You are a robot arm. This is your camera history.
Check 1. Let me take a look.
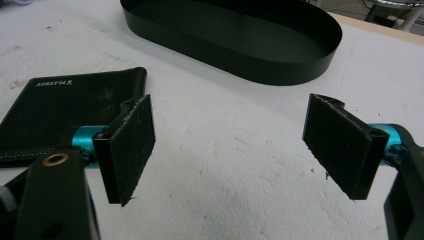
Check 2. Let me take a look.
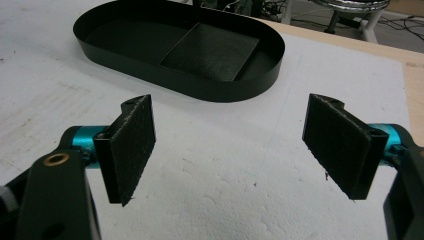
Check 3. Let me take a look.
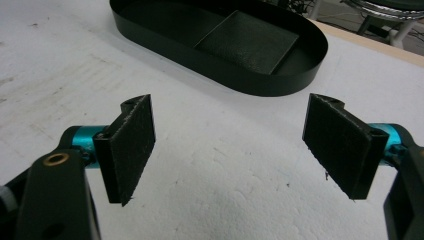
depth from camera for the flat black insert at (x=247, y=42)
about 27.3 cm
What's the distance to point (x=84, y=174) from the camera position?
about 6.1 cm
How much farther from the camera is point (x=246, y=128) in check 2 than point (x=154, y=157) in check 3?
3.9 cm
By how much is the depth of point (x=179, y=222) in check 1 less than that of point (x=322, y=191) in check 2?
3.1 cm
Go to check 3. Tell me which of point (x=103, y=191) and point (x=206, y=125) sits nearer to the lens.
point (x=103, y=191)
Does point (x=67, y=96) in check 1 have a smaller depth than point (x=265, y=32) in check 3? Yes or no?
yes
